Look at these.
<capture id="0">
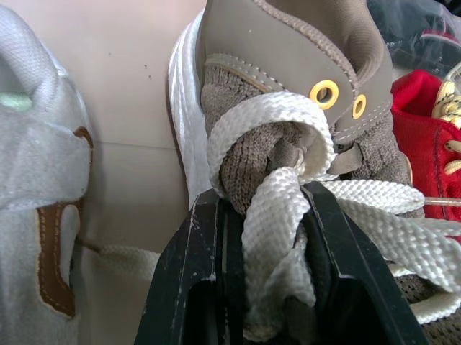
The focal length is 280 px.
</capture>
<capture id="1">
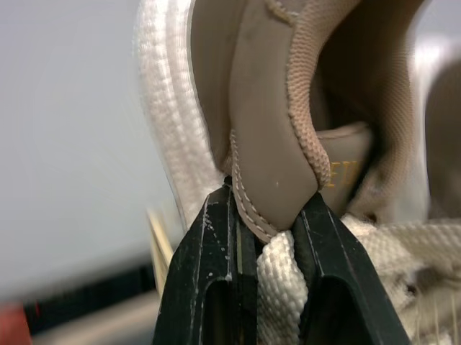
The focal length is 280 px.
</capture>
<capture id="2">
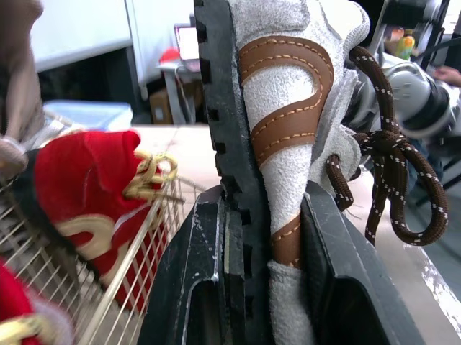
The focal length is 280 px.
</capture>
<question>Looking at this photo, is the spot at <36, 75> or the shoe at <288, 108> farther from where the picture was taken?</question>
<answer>The spot at <36, 75> is deeper.</answer>
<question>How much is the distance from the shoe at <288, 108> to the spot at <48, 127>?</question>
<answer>Around 18.6 centimeters.</answer>
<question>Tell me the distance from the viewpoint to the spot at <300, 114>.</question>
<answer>That's 7.3 centimeters.</answer>
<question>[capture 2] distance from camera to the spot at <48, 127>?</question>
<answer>19.2 centimeters or so.</answer>
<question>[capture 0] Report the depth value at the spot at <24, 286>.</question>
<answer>7.7 centimeters from the camera.</answer>
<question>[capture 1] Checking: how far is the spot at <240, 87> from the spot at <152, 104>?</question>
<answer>About 5.3 centimeters, straight-line.</answer>
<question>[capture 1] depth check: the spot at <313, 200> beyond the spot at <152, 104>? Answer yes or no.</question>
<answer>No.</answer>
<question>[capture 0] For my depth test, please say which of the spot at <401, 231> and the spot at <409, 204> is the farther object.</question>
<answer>The spot at <409, 204>, it's more distant.</answer>
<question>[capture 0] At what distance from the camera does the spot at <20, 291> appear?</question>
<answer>About 7.6 centimeters.</answer>
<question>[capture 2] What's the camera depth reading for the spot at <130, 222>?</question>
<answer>17.9 centimeters or so.</answer>
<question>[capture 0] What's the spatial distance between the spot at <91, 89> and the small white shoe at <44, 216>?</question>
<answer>About 8.2 centimeters apart.</answer>
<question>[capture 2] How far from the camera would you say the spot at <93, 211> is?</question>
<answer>Its depth is about 16.5 centimeters.</answer>
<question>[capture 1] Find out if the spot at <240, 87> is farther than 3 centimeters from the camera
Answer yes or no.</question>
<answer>Yes.</answer>
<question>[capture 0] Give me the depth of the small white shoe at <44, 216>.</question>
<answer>Approximately 8.6 centimeters.</answer>
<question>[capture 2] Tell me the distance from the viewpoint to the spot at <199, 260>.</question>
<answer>Approximately 6.0 centimeters.</answer>
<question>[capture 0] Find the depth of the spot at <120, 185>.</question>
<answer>Maybe 12.9 centimeters.</answer>
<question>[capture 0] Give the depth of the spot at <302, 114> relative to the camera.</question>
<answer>Estimated at 6.8 centimeters.</answer>
